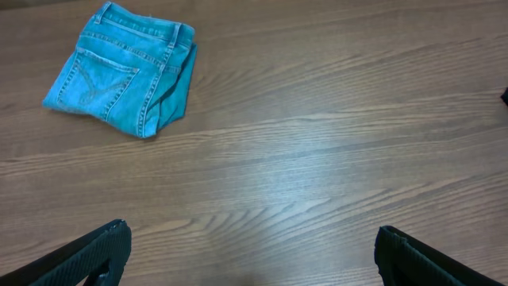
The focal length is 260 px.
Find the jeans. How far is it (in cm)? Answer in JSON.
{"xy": [122, 83], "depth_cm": 47.6}
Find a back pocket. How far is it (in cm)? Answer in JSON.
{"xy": [98, 80], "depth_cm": 48.8}
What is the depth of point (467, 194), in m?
0.460
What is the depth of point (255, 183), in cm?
47.5
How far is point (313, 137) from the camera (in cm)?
49.7
